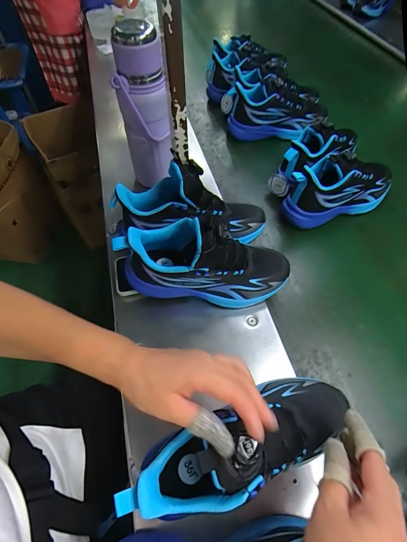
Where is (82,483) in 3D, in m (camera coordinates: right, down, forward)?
(-0.150, 0.264, 0.353)

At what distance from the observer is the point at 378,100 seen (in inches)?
32.66

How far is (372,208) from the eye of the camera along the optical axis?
580mm

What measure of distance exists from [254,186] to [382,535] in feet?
1.915

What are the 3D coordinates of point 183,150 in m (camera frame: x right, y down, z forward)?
(-0.030, -0.181, 0.425)

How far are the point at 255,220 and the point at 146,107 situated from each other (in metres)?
0.256

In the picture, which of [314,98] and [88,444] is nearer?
[88,444]

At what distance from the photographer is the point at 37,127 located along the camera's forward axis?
118.9 centimetres

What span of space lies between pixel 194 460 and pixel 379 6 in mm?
1642

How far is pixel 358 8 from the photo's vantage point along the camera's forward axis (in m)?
1.122

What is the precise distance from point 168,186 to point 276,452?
376mm

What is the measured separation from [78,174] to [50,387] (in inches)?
32.59

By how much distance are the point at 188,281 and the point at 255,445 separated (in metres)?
0.210

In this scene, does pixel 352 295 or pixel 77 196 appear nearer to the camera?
pixel 352 295

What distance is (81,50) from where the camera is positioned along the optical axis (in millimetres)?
1111

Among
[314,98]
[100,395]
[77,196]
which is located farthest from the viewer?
[77,196]

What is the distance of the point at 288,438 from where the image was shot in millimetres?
287

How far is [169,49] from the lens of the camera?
1.064 feet

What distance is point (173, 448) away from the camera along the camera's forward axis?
10.81 inches

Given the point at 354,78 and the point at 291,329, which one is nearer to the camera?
the point at 291,329

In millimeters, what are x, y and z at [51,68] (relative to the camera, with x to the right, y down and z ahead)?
(-597, -797, 1120)

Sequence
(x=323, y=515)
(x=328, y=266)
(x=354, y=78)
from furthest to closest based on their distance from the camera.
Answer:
(x=354, y=78)
(x=328, y=266)
(x=323, y=515)

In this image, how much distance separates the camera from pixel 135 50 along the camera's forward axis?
0.410 meters
